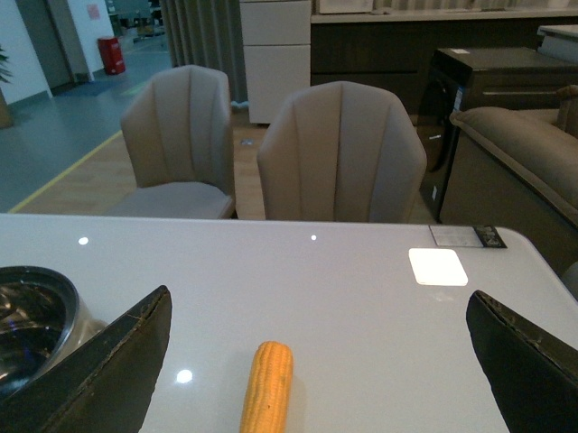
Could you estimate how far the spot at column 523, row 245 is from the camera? It's roughly 0.715 metres from the lens.
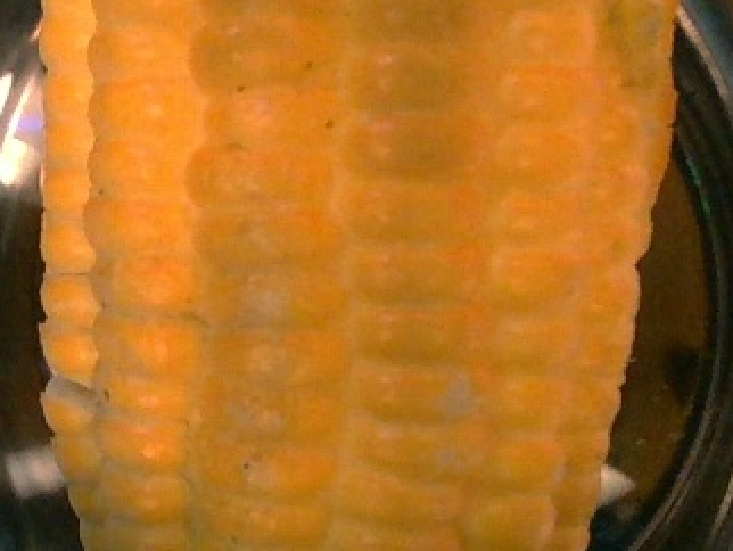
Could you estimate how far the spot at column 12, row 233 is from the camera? It's roughly 0.243 metres from the lens.
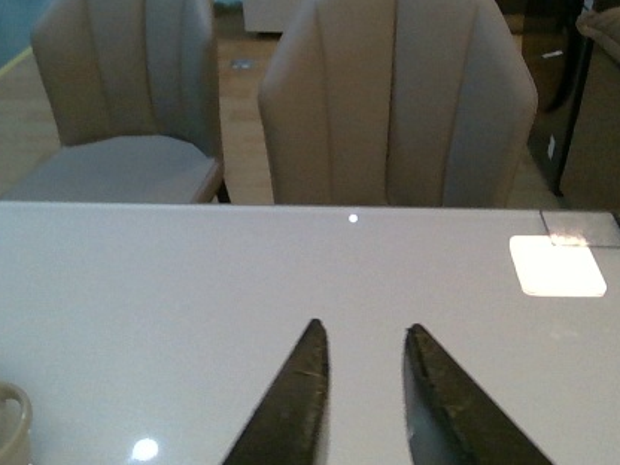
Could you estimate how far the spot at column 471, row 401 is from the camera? It's roughly 0.077 metres from the lens.
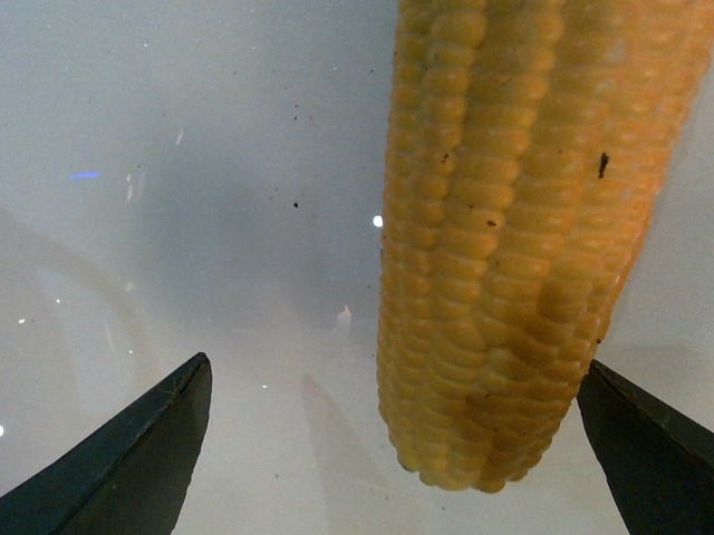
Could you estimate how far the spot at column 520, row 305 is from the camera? It's roughly 0.068 metres from the lens.
